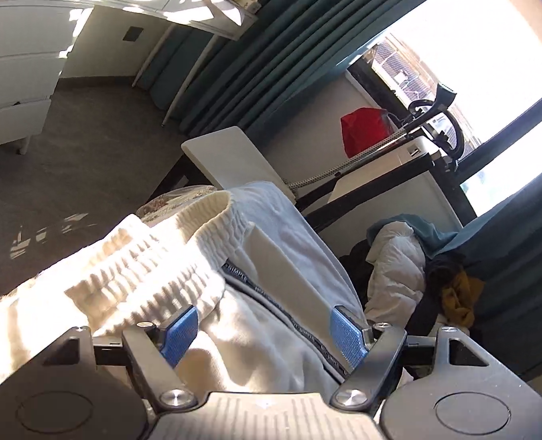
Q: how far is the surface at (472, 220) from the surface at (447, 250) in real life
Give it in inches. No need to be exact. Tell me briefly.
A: Straight line: 15 inches.
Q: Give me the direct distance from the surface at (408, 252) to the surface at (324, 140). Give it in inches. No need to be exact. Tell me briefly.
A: About 28 inches.
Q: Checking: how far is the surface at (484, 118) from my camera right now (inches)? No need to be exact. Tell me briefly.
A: 49 inches or so.
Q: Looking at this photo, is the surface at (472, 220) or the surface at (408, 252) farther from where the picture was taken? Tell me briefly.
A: Looks like the surface at (472, 220).
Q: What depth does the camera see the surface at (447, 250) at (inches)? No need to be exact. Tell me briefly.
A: Around 46 inches.
